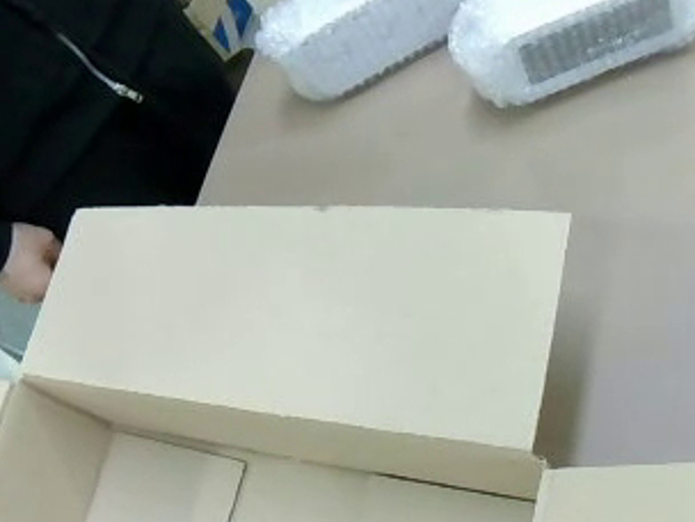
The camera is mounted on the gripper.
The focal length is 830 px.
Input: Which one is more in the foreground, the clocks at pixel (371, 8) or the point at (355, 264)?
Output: The point at (355, 264) is nearer the lens.
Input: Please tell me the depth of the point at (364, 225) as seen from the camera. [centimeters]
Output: That's 44.3 centimeters.
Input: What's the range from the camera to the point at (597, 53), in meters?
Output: Approximately 0.533 meters.
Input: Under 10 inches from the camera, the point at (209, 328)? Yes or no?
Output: no
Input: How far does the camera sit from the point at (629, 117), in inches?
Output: It's 21.1 inches away.
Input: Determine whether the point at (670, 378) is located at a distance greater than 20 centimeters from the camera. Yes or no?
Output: yes
